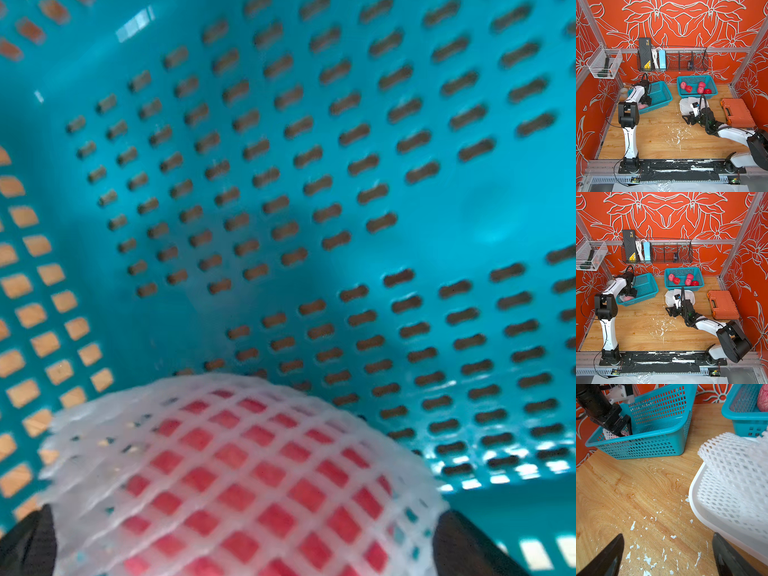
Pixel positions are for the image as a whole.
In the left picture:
Along the gripper's own axes, the teal basket at 460,193 is offset from the fingertips by 0.065 meters right, 0.067 meters up and 0.056 meters forward.
